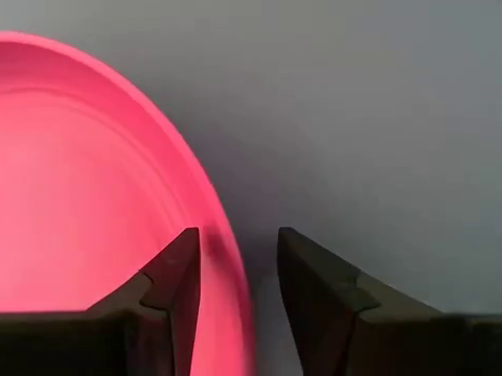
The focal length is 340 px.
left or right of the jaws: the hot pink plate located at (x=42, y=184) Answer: left
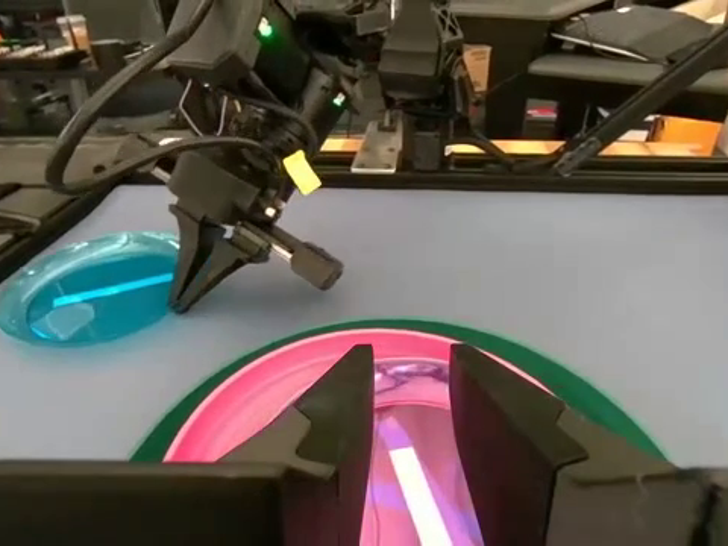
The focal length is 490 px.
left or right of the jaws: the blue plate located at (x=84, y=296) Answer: left
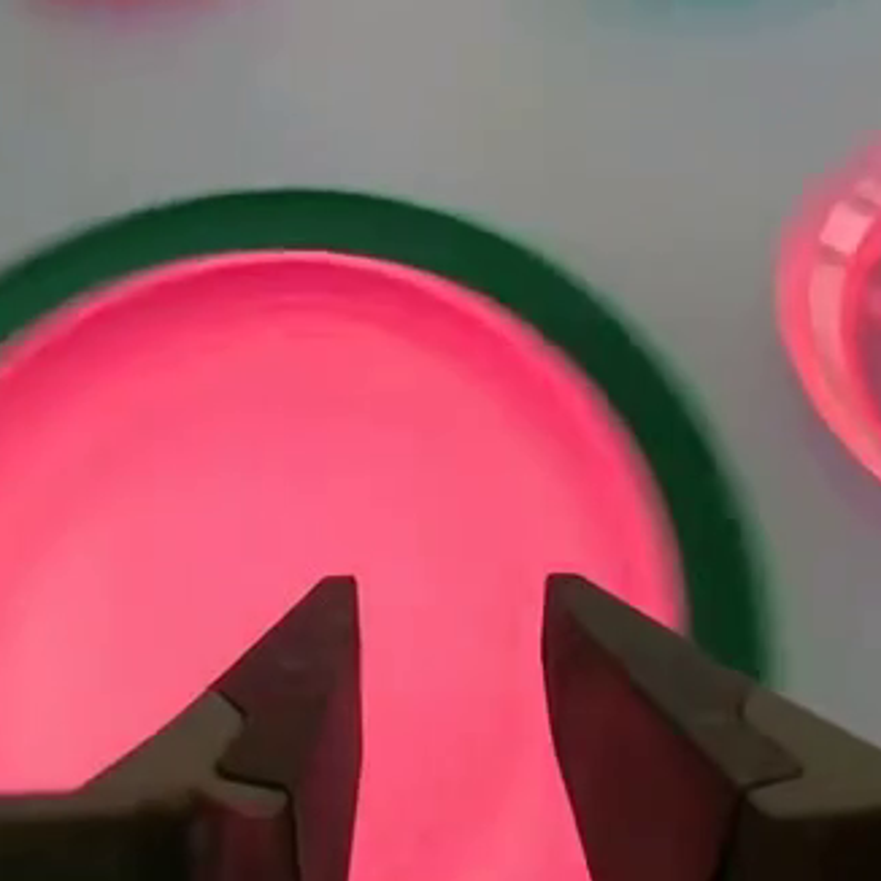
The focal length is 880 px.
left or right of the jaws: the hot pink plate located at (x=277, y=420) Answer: left
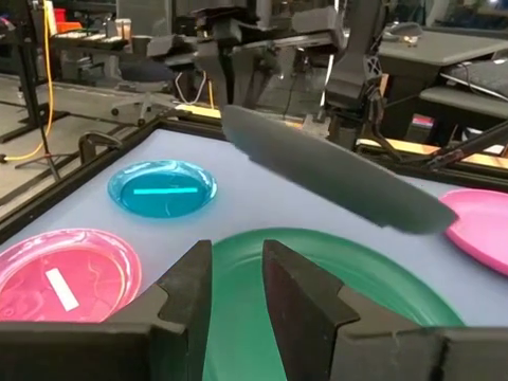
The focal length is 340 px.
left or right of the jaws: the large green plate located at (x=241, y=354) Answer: right
